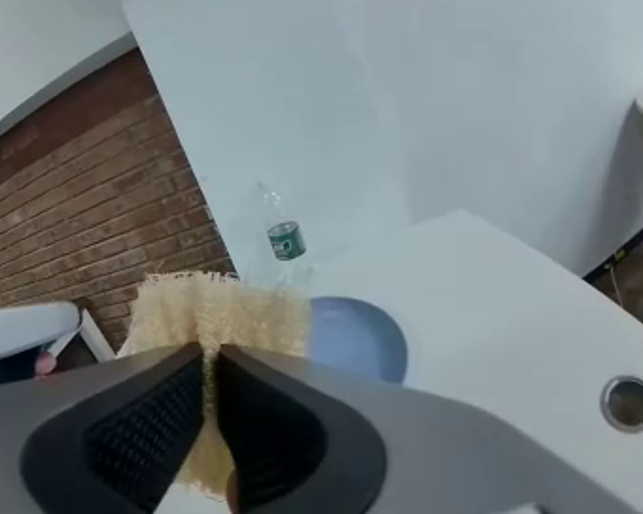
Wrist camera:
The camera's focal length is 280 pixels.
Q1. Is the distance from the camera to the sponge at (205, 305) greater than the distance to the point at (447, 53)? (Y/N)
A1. N

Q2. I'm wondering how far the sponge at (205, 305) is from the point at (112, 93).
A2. 82.4 centimeters

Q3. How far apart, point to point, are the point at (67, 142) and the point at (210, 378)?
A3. 92.5 centimeters

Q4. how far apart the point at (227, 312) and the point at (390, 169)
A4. 57.0 centimeters

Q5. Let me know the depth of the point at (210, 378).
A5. 10.6 centimeters

